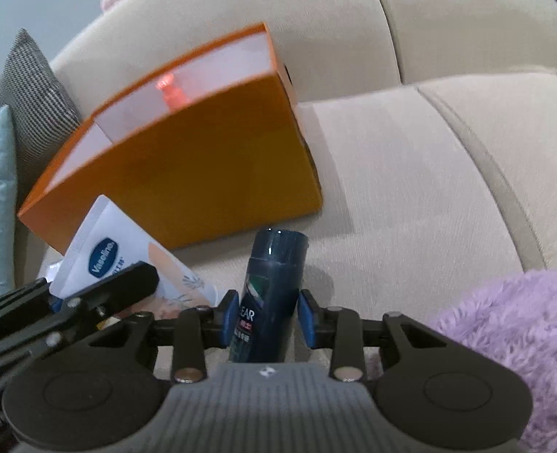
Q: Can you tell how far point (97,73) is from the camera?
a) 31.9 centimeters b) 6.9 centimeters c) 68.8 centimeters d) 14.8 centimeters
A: a
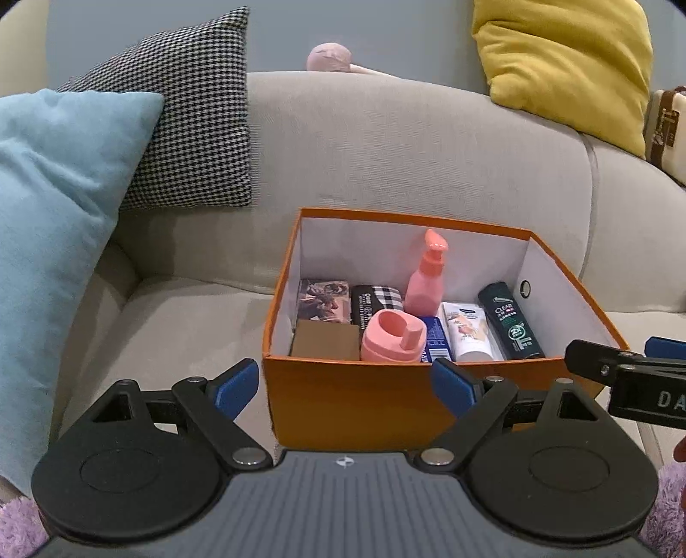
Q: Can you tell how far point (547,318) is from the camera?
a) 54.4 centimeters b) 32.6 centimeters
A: b
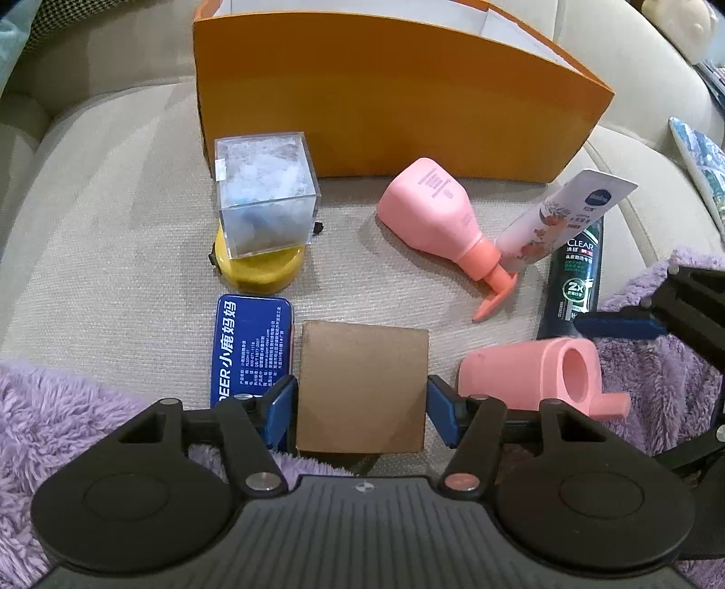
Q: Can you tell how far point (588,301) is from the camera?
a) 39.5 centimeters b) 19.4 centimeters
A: b
